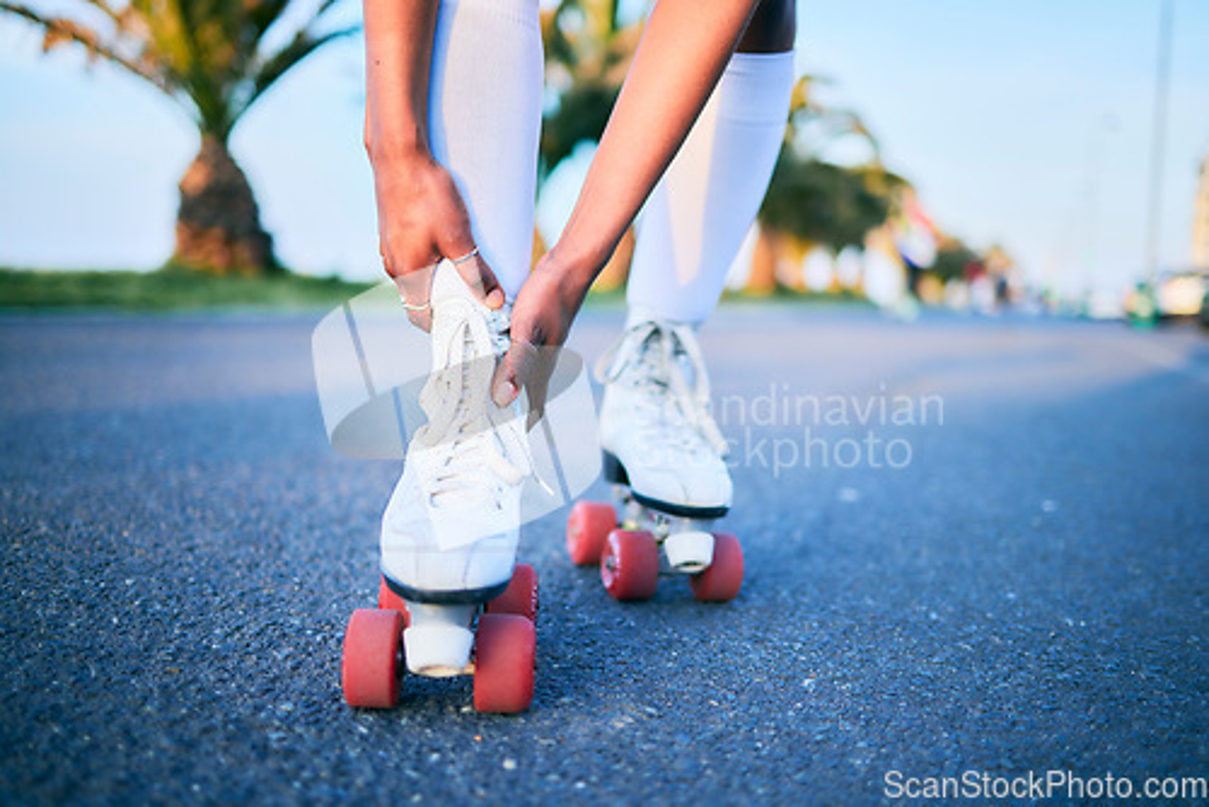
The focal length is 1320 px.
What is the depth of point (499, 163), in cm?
103.9
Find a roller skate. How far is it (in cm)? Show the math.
Pixel: (453, 532)
Edges: (443, 672), (463, 281)
Size in pixels = √((463 − 443)² + (672 − 281)²) = 392 px
Actual size ≈ 28.0 cm
Depth = focal length × actual size ÷ size in pixels = 1320 × 28.0 ÷ 392 = 94.3 cm
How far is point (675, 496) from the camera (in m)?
1.149
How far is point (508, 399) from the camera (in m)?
0.994
